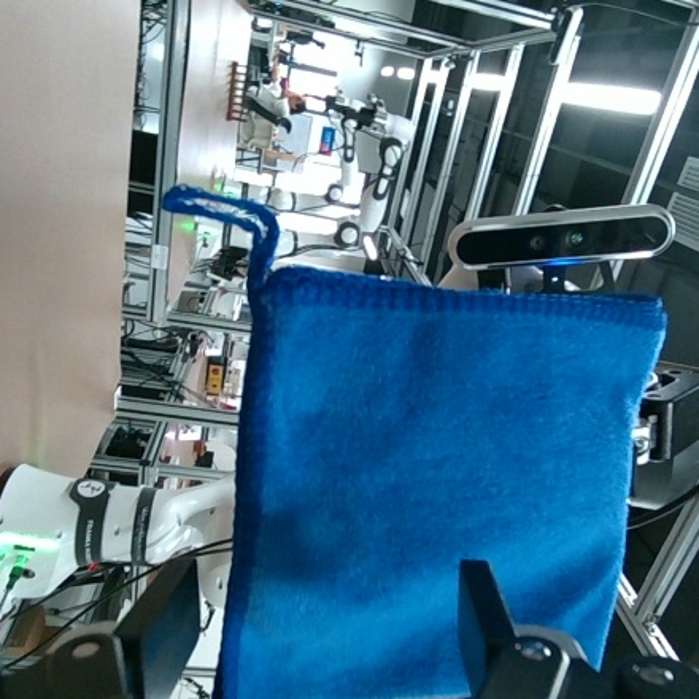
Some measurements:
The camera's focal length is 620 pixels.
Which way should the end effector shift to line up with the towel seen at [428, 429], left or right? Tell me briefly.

My answer: right.

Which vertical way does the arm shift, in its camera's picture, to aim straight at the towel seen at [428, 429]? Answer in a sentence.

The answer is up.

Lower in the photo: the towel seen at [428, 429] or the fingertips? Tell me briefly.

In the photo, the fingertips appear lower than the towel seen at [428, 429].

